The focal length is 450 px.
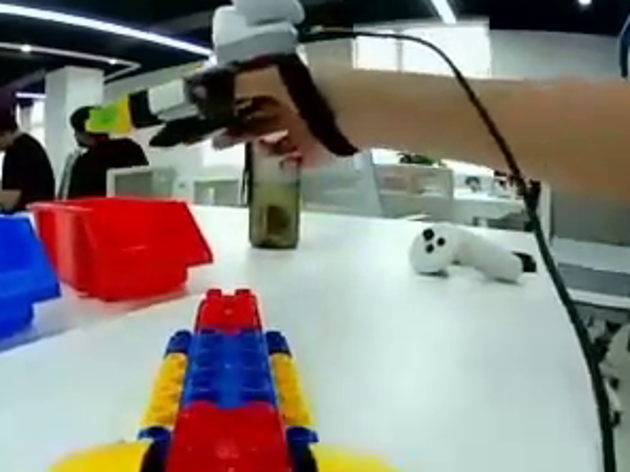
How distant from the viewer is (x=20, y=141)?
2.144 meters

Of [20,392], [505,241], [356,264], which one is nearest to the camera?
[20,392]

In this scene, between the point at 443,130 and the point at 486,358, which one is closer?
the point at 486,358

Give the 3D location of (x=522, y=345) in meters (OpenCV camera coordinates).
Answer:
(0.152, 0.075, 0.291)

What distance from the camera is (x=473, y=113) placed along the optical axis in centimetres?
29.0

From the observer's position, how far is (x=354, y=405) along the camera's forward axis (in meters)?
0.212

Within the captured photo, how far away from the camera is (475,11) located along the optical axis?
14.518 feet

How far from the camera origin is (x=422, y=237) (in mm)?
512

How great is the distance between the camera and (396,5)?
450.1cm

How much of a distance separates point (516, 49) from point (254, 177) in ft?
16.062

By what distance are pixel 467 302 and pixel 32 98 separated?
6821 mm

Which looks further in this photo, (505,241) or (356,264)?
(505,241)

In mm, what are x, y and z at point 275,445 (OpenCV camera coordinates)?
(-8, 51, 101)

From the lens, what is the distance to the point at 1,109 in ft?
6.919

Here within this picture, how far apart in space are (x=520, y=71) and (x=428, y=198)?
3.234 m

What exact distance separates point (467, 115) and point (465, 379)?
0.170 meters

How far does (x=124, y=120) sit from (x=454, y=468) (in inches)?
13.39

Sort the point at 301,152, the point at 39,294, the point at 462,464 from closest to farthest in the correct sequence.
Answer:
the point at 462,464, the point at 39,294, the point at 301,152

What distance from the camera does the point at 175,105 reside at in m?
0.327

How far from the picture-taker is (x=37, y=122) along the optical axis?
5.424m

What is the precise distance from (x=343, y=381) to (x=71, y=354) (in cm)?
16.4

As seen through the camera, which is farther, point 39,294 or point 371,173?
point 371,173

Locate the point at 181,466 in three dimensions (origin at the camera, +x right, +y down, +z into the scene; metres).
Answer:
(-0.028, 0.053, 0.090)
